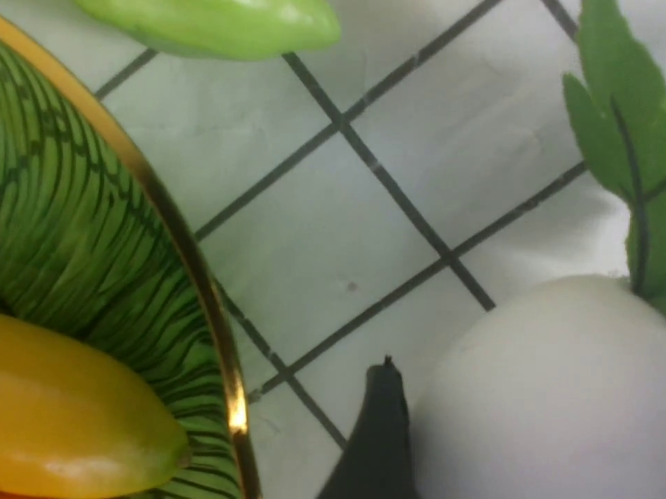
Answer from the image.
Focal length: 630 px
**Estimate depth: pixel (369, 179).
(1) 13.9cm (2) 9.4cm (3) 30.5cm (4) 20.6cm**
(1) 13.9cm

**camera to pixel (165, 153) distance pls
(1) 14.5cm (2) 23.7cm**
(1) 14.5cm

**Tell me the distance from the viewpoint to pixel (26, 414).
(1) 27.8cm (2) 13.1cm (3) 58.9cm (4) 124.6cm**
(2) 13.1cm

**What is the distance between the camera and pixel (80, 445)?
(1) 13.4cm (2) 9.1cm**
(1) 13.4cm

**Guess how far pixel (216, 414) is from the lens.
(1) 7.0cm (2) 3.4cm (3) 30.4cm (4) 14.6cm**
(4) 14.6cm

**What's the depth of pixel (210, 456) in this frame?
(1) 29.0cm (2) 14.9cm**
(2) 14.9cm

